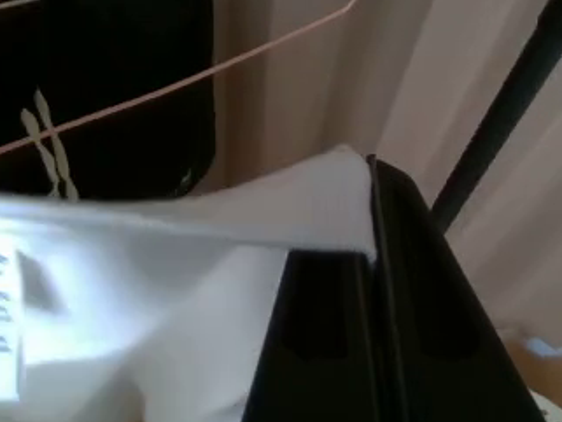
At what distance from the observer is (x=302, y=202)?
0.371 ft

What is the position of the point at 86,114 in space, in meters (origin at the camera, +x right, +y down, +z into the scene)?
(-0.177, -0.089, 0.533)

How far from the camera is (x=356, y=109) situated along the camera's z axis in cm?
92.7

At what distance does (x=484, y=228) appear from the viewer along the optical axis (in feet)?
3.551

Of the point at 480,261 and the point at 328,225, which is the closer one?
the point at 328,225

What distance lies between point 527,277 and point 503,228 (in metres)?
0.170

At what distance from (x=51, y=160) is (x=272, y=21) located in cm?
41.3

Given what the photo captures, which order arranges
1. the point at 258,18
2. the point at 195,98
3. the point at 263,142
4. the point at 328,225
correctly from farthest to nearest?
the point at 263,142 → the point at 258,18 → the point at 195,98 → the point at 328,225

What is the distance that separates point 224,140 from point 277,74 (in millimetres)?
231

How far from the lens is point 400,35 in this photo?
783mm

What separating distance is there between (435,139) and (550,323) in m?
0.612

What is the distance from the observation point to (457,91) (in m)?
0.845

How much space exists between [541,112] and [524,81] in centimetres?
56.6

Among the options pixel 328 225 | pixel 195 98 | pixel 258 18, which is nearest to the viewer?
pixel 328 225

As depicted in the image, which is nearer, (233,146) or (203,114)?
(203,114)

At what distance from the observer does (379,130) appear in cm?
91.8

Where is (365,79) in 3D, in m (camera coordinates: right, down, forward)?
(0.131, -0.203, 0.870)

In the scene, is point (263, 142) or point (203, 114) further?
point (263, 142)

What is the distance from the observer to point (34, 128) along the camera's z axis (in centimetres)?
51.4

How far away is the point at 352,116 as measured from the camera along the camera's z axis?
0.942 meters

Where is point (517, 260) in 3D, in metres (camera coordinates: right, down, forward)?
(0.478, 0.098, 1.123)

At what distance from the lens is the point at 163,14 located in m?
0.497

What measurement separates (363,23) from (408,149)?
0.247 metres
